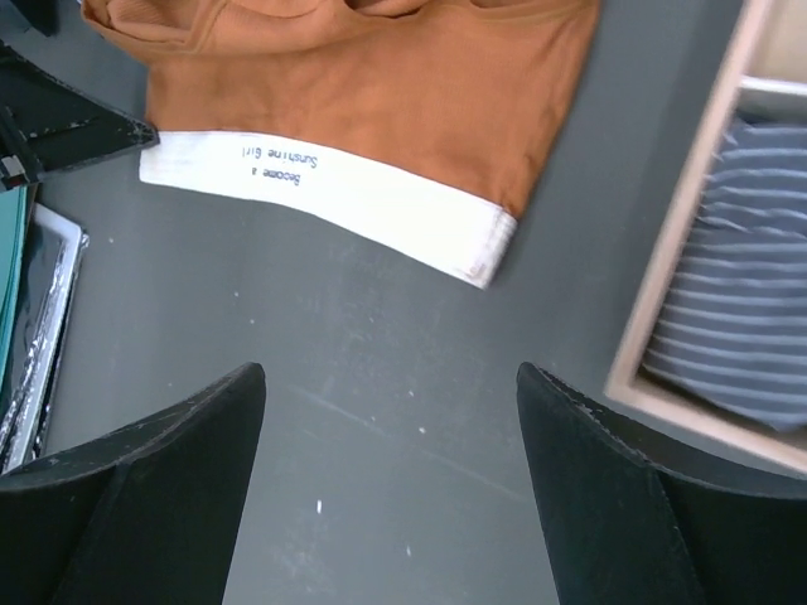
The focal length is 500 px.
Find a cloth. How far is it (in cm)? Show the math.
Location: (729, 337)
Edge pixels: (725, 143), (725, 407)
Span in the image = 407 - 143 = 264 px
Real span ≈ 8.8 cm
Depth = focal length * real span / span in the image = 500 * 8.8 / 264 = 16.7 cm
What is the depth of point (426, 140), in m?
0.251
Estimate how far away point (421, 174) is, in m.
0.252
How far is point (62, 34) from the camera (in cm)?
37.6
